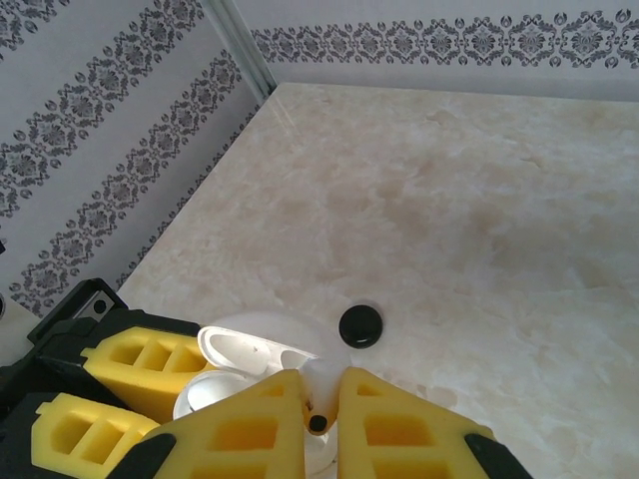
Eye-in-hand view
Please report the distance between the lens and pixel (x=1, y=221). Measure in m. Answer: 0.546 m.
what depth is pixel (x=151, y=186) at
Measure in m. Answer: 0.711 m.
between pixel (x=437, y=69) and pixel (x=514, y=21) which is further from camera Answer: Pixel (x=437, y=69).
How far is pixel (x=108, y=422) away from pixel (x=514, y=21)? Measure in m. Answer: 0.580 m.
In this picture, how far from the camera is pixel (x=432, y=332)? Measure in m. Answer: 0.414 m.
Quick one: depth of pixel (x=108, y=422)? Measure in m. Answer: 0.113 m.
What distance separates pixel (x=424, y=131) from the camera? Measure in m. Answer: 0.575 m.
Next, the distance between pixel (x=151, y=186) and pixel (x=432, y=332). Measure in m. Answer: 0.556 m.
